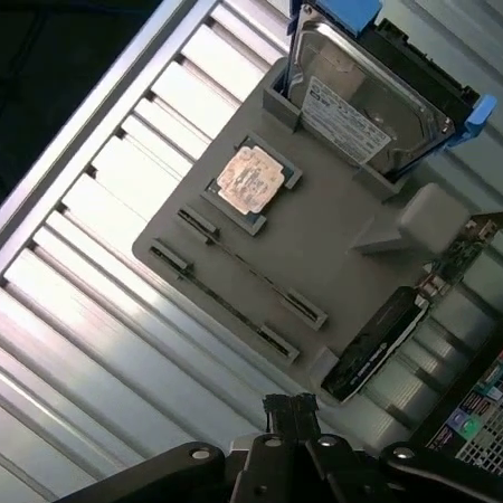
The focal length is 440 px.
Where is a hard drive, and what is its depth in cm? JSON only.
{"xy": [368, 92], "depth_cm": 23.9}
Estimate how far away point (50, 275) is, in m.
0.368
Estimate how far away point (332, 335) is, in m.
0.360
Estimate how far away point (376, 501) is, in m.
0.081
